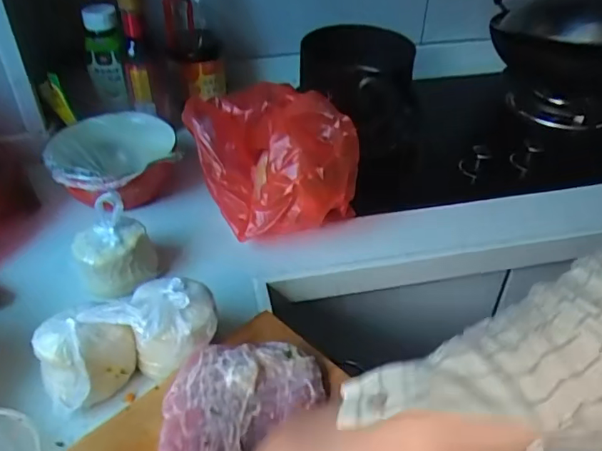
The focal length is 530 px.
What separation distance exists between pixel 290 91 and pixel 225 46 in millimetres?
281

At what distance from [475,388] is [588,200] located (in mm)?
615

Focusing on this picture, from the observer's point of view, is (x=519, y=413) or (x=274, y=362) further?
(x=274, y=362)

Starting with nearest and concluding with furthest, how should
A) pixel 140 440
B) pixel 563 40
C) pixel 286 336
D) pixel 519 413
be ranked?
pixel 519 413 < pixel 140 440 < pixel 286 336 < pixel 563 40

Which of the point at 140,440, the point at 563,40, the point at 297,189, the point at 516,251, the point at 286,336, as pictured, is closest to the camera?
the point at 140,440

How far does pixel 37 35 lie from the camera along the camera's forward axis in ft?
3.091

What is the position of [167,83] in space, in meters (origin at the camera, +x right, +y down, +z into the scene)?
(-0.228, -0.243, 0.911)

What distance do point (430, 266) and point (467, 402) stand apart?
42.1cm

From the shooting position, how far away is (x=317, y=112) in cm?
73.5

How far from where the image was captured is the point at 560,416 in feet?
0.926

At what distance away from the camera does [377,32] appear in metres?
0.891

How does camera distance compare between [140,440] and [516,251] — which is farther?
[516,251]

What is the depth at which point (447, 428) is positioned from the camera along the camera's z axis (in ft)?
0.944

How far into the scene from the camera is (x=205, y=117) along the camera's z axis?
0.783m

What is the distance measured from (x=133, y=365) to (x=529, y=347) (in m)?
0.377

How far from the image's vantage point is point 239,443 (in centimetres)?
44.1

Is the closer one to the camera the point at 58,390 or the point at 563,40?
the point at 58,390

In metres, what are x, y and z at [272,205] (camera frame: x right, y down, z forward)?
(-0.035, -0.024, 0.652)

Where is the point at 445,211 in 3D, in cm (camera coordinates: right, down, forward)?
(21.0, -2.0, 77.1)

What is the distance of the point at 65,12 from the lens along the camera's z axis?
892 millimetres

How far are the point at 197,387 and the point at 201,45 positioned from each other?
660 mm

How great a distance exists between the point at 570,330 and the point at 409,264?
1.297 feet

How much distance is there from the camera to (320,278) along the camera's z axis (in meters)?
0.666
